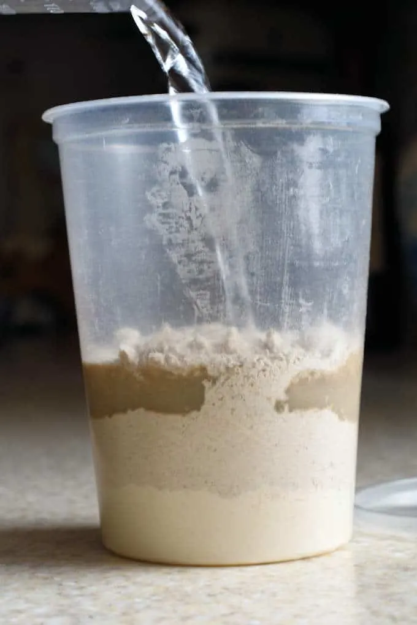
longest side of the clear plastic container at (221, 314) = 0.149 m
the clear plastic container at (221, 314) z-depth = 0.478 m
